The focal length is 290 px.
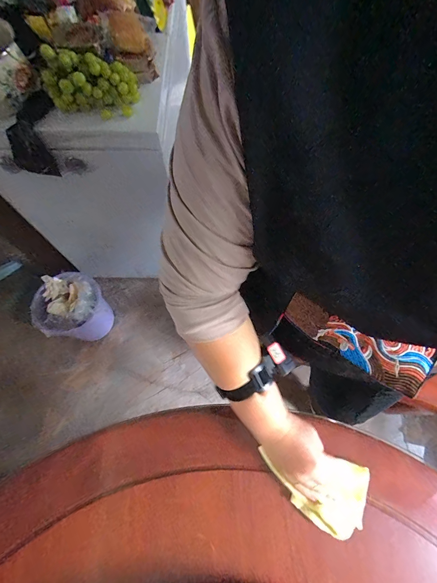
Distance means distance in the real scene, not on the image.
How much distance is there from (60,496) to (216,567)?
0.249 meters

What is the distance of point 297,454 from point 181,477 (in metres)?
0.185

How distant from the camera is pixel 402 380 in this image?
1.006 feet

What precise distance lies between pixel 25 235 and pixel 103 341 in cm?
52.6

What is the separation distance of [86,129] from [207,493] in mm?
771

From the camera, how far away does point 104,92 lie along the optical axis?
63.8cm

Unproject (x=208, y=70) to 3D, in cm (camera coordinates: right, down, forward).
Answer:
(-0.6, -12.7, 16.5)

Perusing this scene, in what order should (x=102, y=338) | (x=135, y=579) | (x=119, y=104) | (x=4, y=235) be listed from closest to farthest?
1. (x=135, y=579)
2. (x=119, y=104)
3. (x=4, y=235)
4. (x=102, y=338)

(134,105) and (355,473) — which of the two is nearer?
(355,473)

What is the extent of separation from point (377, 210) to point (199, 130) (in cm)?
17.4

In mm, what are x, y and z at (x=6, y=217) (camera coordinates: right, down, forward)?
(-734, -254, 993)

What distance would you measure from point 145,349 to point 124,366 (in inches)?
4.37

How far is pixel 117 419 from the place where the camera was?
1193 millimetres

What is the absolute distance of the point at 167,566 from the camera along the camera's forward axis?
41.2 centimetres

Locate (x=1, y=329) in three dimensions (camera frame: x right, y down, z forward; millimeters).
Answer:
(-1039, 184, 1378)

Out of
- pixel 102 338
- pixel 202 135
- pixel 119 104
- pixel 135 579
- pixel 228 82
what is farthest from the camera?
pixel 102 338

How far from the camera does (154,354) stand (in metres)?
1.256

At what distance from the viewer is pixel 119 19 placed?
0.608 m

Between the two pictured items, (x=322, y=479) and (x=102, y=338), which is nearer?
(x=322, y=479)

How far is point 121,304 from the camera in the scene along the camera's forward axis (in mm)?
1322

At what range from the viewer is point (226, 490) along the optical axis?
439mm

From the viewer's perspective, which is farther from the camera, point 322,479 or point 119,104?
point 119,104

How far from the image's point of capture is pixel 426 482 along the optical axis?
1.424 ft
